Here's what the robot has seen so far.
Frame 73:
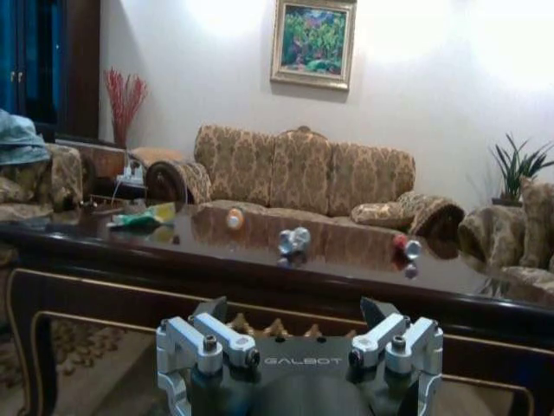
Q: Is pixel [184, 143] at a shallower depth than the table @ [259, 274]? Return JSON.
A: {"result": false}
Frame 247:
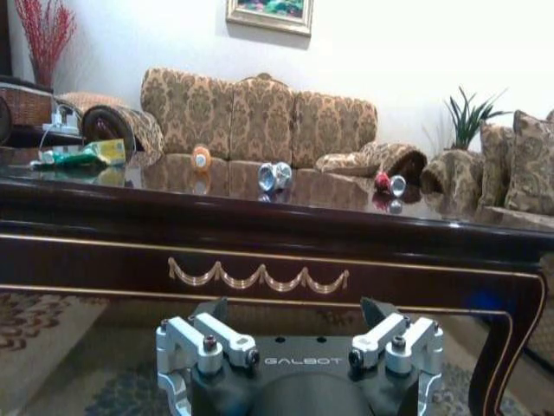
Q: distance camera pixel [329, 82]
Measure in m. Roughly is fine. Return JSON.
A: {"result_m": 2.7}
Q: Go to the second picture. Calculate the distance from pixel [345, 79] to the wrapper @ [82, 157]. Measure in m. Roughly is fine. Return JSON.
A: {"result_m": 2.4}
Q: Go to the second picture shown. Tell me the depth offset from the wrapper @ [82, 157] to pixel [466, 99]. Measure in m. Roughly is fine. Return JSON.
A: {"result_m": 1.9}
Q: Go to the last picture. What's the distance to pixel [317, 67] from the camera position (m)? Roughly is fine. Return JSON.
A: {"result_m": 2.7}
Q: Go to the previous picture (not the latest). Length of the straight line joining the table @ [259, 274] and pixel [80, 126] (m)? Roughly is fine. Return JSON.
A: {"result_m": 2.8}
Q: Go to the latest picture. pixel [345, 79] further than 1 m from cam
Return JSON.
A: {"result": true}
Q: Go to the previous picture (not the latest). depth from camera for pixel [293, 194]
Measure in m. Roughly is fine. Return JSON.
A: {"result_m": 2.5}
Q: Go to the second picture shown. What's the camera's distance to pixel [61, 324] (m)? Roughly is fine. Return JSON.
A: {"result_m": 1.1}
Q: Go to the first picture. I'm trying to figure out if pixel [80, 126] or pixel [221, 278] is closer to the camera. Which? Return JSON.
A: {"result": "pixel [221, 278]"}
